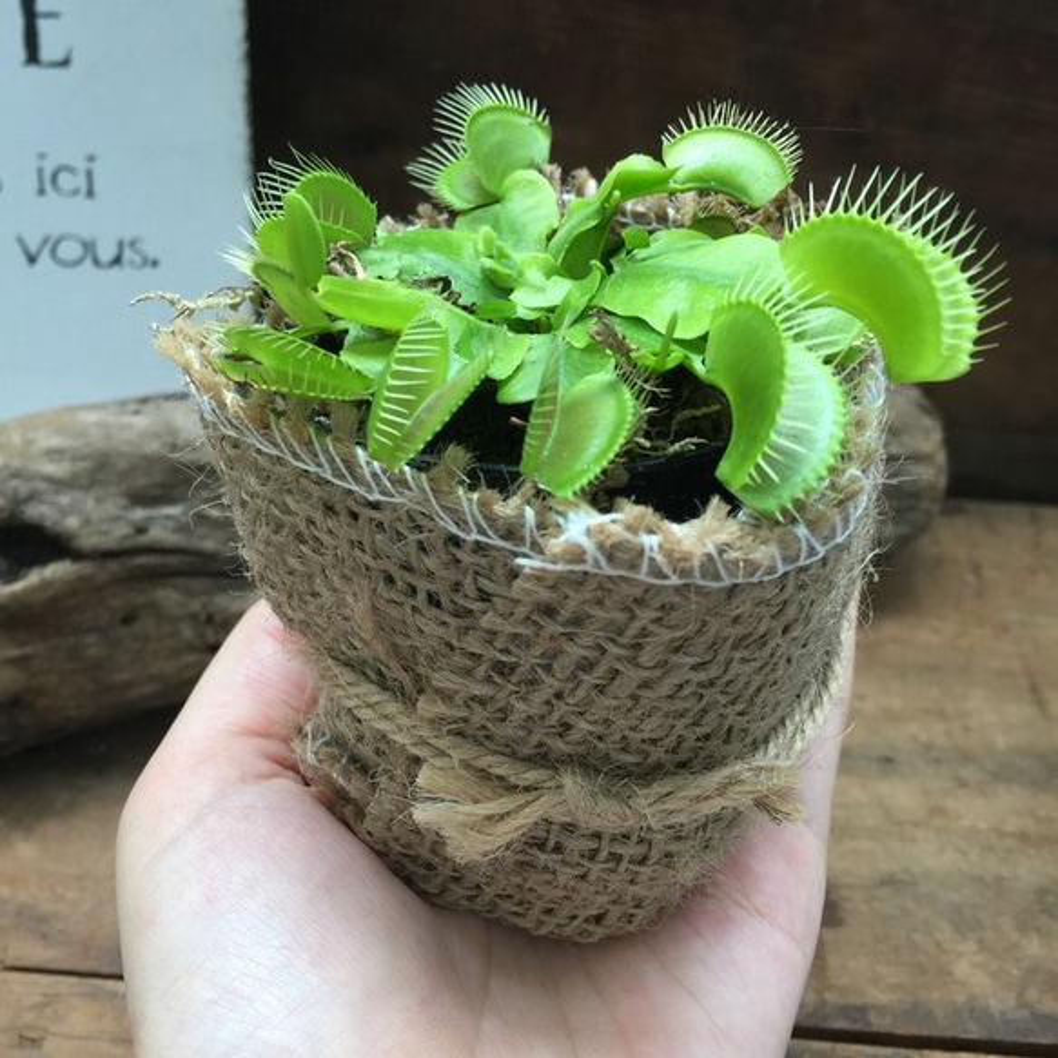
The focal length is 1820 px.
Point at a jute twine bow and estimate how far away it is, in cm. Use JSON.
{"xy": [570, 793], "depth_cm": 24.0}
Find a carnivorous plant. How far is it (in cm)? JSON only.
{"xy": [607, 298], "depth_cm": 23.7}
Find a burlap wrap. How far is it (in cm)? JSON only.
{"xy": [545, 668], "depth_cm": 23.3}
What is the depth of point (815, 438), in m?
0.213
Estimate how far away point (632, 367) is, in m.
0.231
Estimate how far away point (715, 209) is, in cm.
27.0
